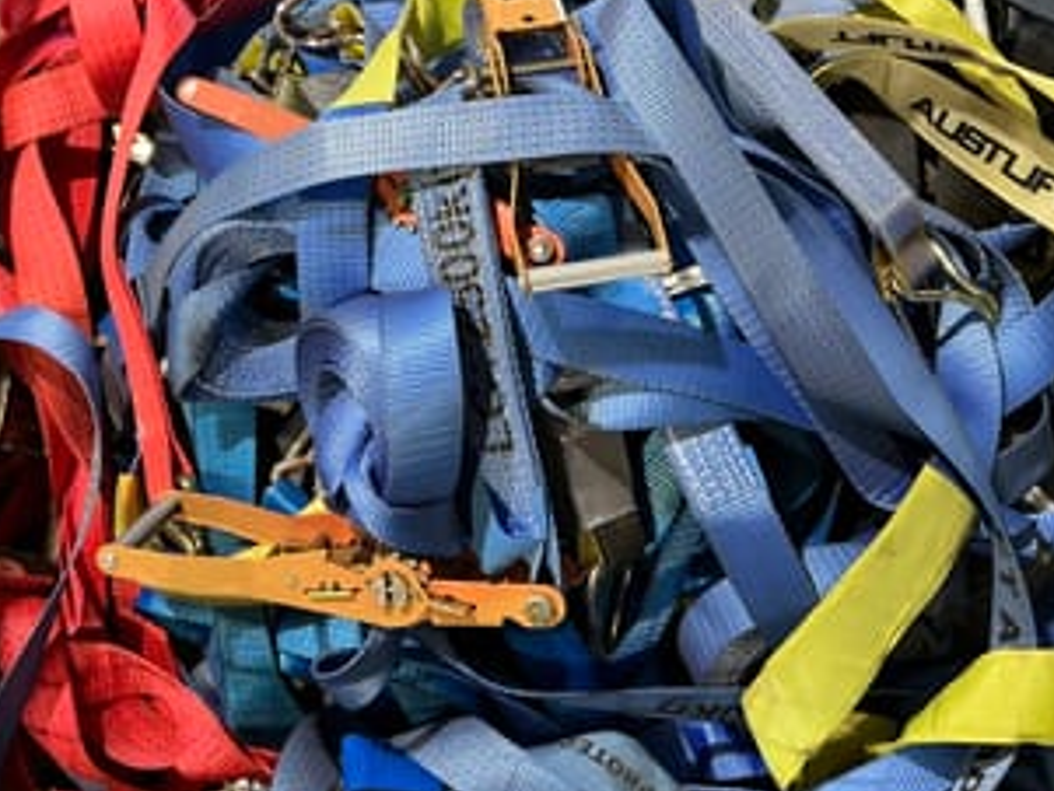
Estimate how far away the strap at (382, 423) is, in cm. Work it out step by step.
Edge pixels: (372, 293), (395, 550)
Physical span: about 17.9 cm
Span in the image = sqrt((395 - 372)^2 + (550 - 293)^2) = 258 px
Focal length: about 1410 px
Depth = focal length * physical span / span in the image = 1410 * 17.9 / 258 = 97.8 cm
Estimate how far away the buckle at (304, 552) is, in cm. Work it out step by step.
Edge pixels: (103, 546), (566, 617)
Physical span: about 33.1 cm
Span in the image = sqrt((566 - 103)^2 + (617 - 546)^2) = 468 px
Depth = focal length * physical span / span in the image = 1410 * 33.1 / 468 = 99.7 cm
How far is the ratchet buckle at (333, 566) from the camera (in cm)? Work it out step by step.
Edge pixels: (103, 546), (566, 617)
Physical span: about 33.1 cm
Span in the image = sqrt((566 - 103)^2 + (617 - 546)^2) = 468 px
Depth = focal length * physical span / span in the image = 1410 * 33.1 / 468 = 99.7 cm
